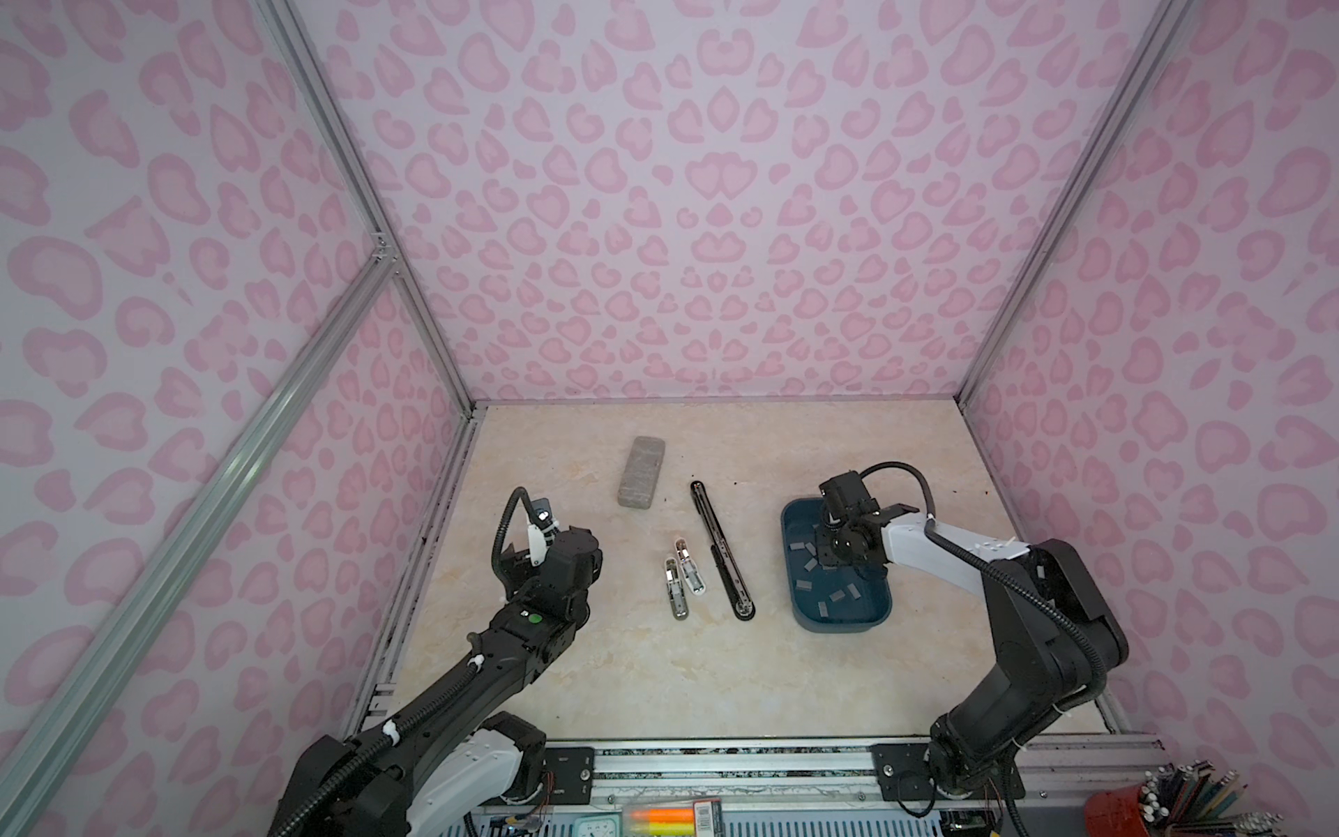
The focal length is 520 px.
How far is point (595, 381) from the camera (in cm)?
123.2
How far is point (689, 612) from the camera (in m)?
0.908
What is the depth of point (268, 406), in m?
0.682
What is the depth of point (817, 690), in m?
0.827
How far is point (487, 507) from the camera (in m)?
1.060
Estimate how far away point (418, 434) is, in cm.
109.2
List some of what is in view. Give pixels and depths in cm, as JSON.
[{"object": "aluminium base rail", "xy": [570, 772], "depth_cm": 74.9}, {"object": "grey stone block", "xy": [639, 480], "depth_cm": 105.1}]
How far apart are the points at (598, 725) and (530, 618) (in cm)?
30.3
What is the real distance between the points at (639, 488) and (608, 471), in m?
0.103
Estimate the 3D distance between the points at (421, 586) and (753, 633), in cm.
61.1
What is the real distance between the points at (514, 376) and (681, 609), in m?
0.672
